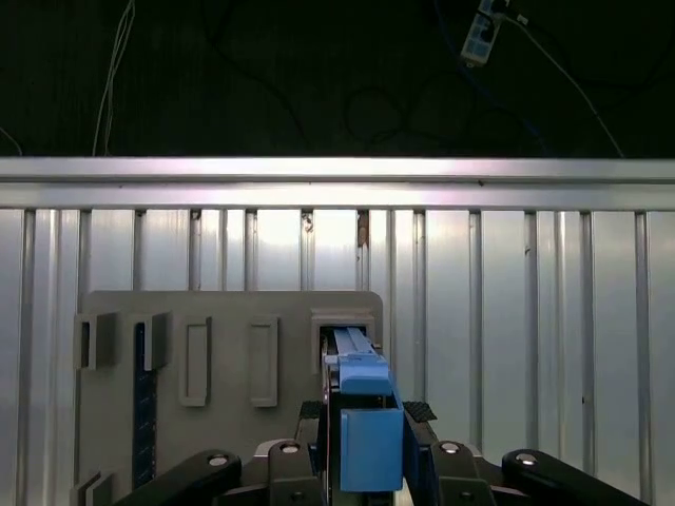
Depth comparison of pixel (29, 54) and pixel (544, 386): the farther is pixel (29, 54).
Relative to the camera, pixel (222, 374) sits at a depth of 285 millimetres.
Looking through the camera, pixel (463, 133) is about 1149 millimetres away.
